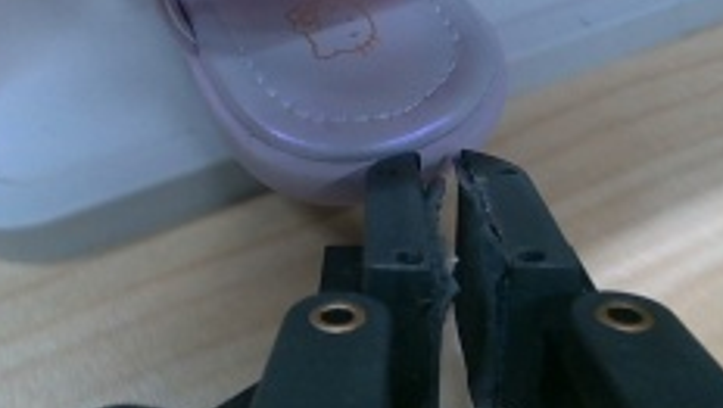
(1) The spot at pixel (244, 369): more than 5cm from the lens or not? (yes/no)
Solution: yes
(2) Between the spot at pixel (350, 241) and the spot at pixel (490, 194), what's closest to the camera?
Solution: the spot at pixel (490, 194)
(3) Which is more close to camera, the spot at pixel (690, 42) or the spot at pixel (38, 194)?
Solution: the spot at pixel (38, 194)
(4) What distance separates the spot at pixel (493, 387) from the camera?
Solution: 7.9cm
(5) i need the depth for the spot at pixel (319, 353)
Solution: 6.4cm
